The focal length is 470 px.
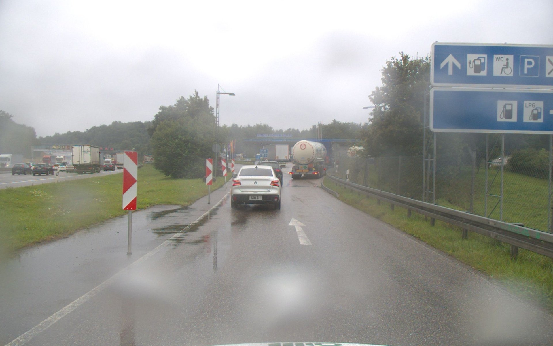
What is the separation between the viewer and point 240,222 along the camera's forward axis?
606 inches

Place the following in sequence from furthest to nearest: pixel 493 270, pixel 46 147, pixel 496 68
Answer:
pixel 496 68
pixel 46 147
pixel 493 270

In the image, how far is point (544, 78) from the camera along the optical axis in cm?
1403

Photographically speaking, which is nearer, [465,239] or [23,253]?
[23,253]

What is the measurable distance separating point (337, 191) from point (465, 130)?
10.2 m

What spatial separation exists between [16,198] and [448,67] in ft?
54.1

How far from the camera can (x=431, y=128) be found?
14.0 metres

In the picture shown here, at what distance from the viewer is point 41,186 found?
25349 millimetres

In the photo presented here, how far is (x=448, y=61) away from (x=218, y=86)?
28.3ft

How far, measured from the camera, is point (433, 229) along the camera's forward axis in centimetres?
1082

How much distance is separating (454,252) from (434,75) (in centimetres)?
699

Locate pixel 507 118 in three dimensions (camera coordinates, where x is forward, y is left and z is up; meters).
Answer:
(14.01, -6.81, 1.47)

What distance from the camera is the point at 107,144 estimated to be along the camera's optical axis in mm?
8147

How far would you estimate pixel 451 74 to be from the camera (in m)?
14.0

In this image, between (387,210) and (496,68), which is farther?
(387,210)

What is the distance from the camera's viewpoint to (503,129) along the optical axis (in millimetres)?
14022

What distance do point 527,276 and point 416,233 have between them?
4.51 metres

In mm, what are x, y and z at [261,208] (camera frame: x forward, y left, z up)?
(15519, 636, -1206)

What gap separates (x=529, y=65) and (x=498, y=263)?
347 inches

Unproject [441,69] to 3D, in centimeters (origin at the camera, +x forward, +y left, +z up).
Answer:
(1406, -487, 291)

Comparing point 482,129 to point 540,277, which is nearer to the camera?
point 540,277

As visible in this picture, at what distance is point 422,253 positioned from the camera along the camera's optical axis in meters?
8.51

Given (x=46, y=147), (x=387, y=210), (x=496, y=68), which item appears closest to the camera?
(x=46, y=147)
